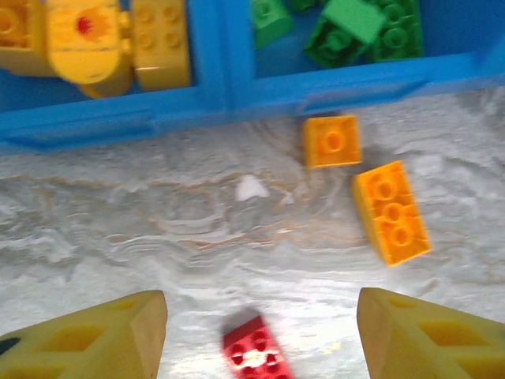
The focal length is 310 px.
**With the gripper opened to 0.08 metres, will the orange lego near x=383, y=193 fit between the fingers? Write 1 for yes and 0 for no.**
1

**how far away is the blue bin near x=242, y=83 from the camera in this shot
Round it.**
0.15 metres

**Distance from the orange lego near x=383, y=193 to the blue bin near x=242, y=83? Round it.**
0.12 metres

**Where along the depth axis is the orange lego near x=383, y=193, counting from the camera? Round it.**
0.20 metres

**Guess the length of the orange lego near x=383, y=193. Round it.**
0.06 metres

